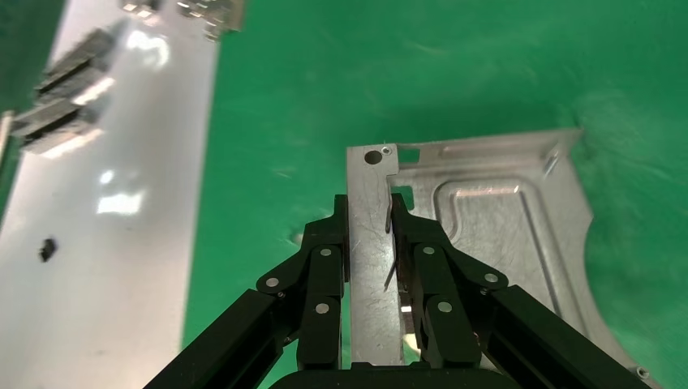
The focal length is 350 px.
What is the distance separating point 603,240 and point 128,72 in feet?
2.015

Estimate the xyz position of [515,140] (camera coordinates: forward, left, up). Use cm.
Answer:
(18.5, -9.0, 3.1)

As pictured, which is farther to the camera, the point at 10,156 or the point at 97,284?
the point at 10,156

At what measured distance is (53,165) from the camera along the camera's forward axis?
51.9cm

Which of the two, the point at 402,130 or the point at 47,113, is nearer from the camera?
the point at 402,130

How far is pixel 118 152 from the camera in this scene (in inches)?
18.67

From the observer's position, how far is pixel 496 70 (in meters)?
0.206

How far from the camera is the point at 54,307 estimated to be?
42.9 centimetres

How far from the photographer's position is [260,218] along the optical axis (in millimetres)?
230

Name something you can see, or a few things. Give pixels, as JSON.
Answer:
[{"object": "plate", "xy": [503, 235]}]

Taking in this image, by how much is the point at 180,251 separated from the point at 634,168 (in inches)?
15.41

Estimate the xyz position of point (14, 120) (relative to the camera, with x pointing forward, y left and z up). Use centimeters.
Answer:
(56.7, 53.5, 12.7)

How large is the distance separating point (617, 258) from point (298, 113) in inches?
7.80

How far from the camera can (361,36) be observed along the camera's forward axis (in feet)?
0.808

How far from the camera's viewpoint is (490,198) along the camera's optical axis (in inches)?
7.31

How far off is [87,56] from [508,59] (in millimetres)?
624

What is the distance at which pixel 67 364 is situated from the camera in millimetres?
395

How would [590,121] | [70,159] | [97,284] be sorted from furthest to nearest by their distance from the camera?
[70,159], [97,284], [590,121]
